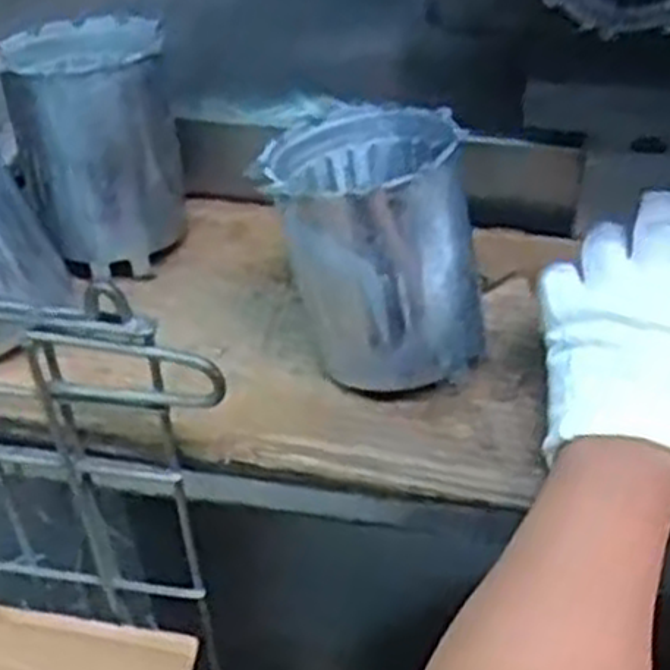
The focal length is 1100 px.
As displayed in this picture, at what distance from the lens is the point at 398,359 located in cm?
53.3

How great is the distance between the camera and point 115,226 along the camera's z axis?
0.614 metres

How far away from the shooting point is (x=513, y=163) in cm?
63.7

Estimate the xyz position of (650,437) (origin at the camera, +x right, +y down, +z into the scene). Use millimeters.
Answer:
(138, 45, 476)

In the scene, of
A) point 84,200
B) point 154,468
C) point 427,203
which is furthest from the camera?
point 84,200

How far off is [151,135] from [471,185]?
192 millimetres

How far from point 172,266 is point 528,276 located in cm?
20.7

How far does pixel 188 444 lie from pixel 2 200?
0.160 metres

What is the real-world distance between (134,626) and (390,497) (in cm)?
19.1

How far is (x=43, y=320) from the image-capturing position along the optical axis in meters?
0.480

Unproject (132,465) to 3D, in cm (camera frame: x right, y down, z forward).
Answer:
(-10.1, 6.5, 54.7)

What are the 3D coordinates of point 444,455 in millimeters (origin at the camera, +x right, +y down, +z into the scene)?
(53, 58, 521)

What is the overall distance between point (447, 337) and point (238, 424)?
112 mm

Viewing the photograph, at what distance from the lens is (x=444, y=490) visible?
0.517 metres

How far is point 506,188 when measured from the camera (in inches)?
26.15

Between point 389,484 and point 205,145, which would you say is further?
point 205,145

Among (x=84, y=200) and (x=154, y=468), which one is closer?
(x=154, y=468)

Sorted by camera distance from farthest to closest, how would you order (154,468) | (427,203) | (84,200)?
1. (84,200)
2. (154,468)
3. (427,203)

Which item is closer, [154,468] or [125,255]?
[154,468]

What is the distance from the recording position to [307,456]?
52.6 centimetres

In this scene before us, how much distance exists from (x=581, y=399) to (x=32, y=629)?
13.55 inches

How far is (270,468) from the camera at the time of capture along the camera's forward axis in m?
0.530

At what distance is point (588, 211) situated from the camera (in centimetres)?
63.2
